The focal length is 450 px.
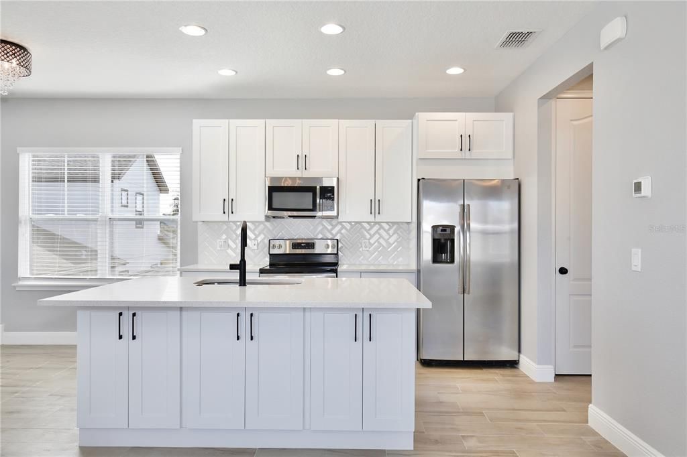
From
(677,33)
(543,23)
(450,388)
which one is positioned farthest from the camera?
(450,388)

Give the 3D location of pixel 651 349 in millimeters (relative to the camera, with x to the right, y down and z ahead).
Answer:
(1572, 619, 2279)

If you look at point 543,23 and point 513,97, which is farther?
point 513,97

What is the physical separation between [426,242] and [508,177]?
1.05 metres

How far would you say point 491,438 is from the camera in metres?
2.71

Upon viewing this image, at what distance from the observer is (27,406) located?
3.17m

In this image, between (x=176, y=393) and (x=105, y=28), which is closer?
(x=176, y=393)

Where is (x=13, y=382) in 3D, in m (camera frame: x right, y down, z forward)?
(-2.71, 1.27, 3.67)

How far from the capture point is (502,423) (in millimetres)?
2936

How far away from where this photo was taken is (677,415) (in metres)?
2.08

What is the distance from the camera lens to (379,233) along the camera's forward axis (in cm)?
496

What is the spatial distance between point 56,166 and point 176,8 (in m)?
3.14

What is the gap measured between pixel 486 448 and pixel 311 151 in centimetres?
315

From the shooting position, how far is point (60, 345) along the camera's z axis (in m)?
4.91

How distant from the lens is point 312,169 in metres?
4.65

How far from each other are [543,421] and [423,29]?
2813mm

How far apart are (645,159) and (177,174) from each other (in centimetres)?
437

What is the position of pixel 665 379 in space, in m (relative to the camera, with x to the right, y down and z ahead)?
(1.57, 0.74, 2.17)

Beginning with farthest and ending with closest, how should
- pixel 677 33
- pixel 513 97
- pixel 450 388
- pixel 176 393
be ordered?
pixel 513 97 → pixel 450 388 → pixel 176 393 → pixel 677 33

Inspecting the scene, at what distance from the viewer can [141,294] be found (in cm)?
255

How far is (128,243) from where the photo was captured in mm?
5023

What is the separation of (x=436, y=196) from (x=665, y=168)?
7.10 feet
